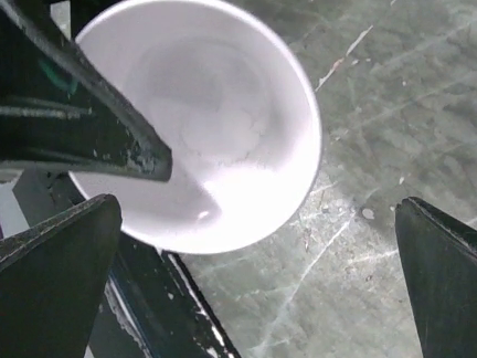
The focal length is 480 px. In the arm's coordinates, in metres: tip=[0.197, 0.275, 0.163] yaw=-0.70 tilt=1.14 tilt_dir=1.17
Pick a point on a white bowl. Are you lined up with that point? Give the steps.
White bowl: pixel (197, 62)
Spot straight below the gripper: (410, 218)
Offset right in the picture: about -0.042 m
Offset up in the picture: about 0.060 m
Picture right, in the arm's axes = (cos(yaw), sin(yaw)) = (cos(-0.70), sin(-0.70)) = (0.765, -0.644)
Picture up, in the arm's axes = (-sin(yaw), cos(yaw)) = (0.644, 0.765)
Move = offset right * picture right + offset up * picture up = -0.042 * (0.765, -0.644) + 0.060 * (0.644, 0.765) = (0.007, 0.073) m
Goal = tip + move = (0.197, 0.275) + (0.007, 0.073) = (0.204, 0.348) m
Length of the move = sqrt(0.007^2 + 0.073^2) = 0.073 m
Lined up (within 0.02 m)? 0.073 >= 0.02, so no
